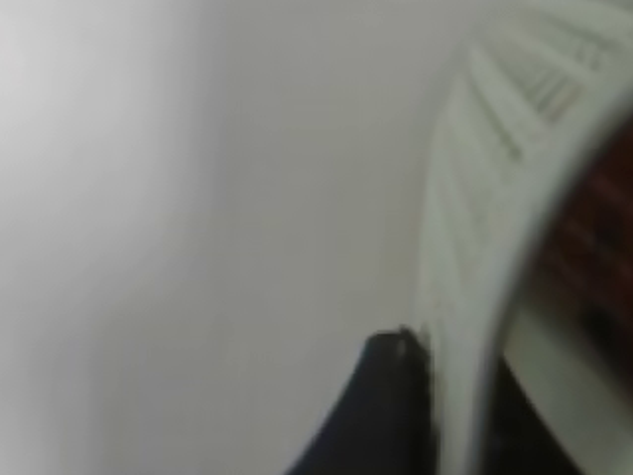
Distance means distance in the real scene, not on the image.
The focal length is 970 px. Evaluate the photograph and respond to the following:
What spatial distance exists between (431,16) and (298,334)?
0.207 feet

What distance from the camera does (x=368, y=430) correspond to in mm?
95

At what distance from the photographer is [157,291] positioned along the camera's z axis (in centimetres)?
17.6

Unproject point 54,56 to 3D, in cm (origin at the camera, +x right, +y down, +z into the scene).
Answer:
(-4.2, -2.9, 16.0)

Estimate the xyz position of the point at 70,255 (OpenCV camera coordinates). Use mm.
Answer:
(-41, 3, 172)

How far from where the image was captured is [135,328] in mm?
178

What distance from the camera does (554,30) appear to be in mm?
168

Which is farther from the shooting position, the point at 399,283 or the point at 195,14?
the point at 399,283

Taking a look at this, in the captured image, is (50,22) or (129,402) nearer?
(50,22)

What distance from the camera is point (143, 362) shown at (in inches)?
7.11

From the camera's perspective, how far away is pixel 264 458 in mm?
190

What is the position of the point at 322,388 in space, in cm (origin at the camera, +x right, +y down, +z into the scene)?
(0.1, 2.8, 18.7)

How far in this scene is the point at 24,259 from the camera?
6.74 inches

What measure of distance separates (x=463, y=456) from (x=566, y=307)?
0.273 feet

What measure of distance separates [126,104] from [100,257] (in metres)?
0.027

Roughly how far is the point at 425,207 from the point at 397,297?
0.018m

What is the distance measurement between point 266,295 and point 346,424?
0.277 feet

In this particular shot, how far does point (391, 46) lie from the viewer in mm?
167

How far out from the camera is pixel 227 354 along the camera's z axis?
18.2 cm

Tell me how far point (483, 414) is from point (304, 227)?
8.3 centimetres
